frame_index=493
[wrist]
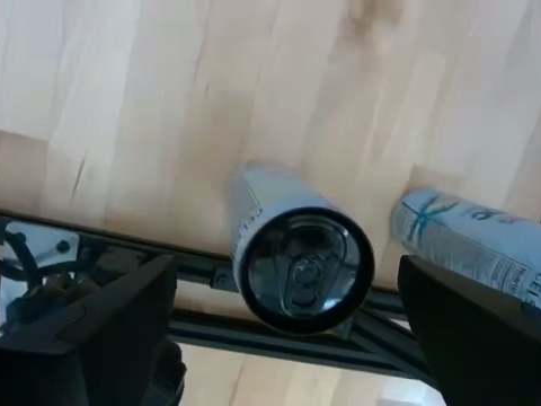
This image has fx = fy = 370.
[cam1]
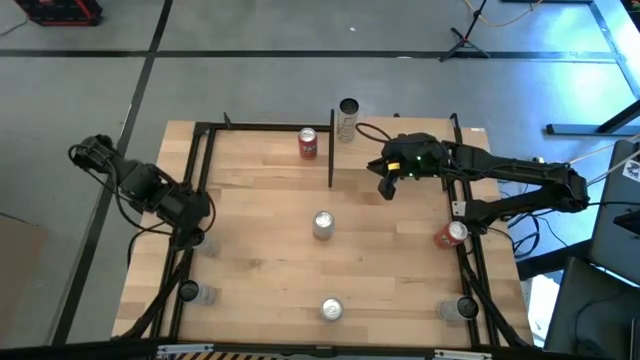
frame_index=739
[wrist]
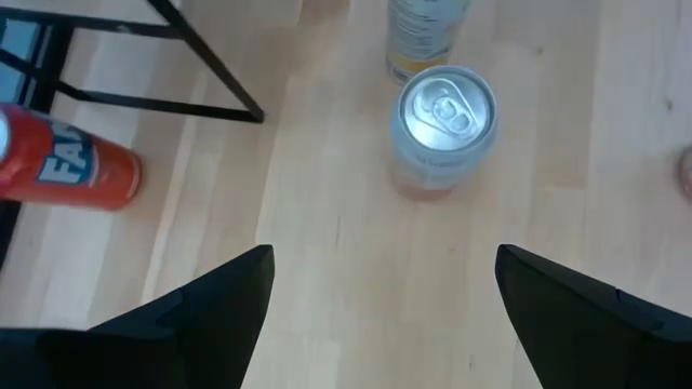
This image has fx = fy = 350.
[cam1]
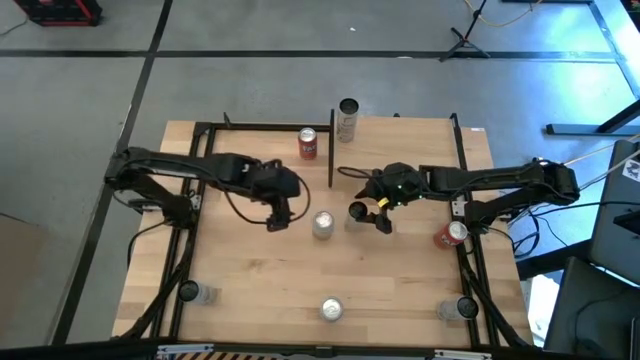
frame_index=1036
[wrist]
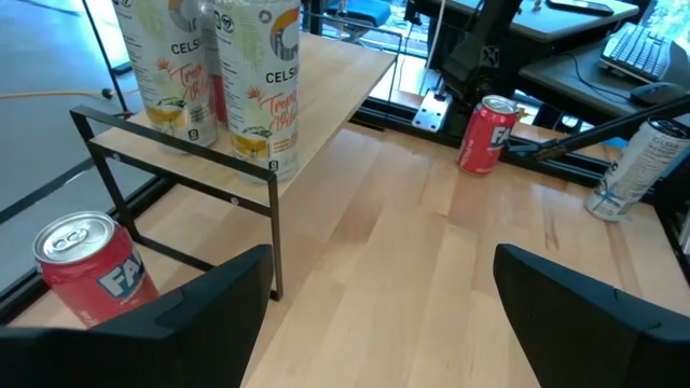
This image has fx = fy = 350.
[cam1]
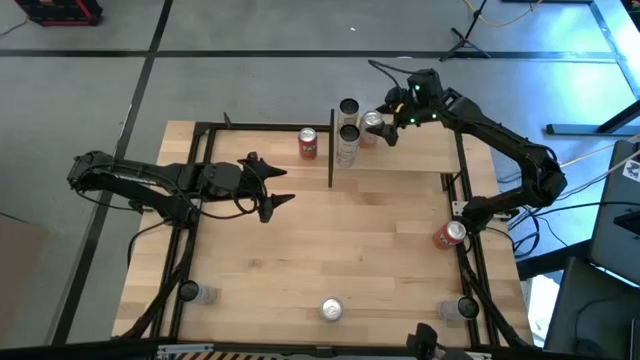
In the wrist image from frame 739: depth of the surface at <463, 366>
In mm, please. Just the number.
288
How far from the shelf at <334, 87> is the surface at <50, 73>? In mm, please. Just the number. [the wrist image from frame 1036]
2925
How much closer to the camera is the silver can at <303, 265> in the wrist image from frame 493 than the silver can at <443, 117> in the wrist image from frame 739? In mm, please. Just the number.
48
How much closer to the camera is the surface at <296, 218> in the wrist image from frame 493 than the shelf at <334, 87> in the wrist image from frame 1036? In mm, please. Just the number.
314
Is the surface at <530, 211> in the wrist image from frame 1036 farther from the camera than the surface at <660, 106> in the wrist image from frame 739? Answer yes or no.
Yes
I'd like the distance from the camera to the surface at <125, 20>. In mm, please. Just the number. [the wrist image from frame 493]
251
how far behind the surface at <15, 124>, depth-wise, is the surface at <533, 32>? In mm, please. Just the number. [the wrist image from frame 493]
51
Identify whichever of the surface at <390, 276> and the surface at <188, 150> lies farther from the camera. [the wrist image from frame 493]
surface at <390, 276>
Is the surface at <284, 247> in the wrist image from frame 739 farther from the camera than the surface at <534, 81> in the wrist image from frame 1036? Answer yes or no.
No
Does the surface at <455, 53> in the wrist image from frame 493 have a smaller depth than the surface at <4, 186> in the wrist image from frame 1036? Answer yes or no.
Yes
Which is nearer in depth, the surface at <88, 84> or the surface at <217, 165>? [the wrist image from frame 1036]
surface at <217, 165>
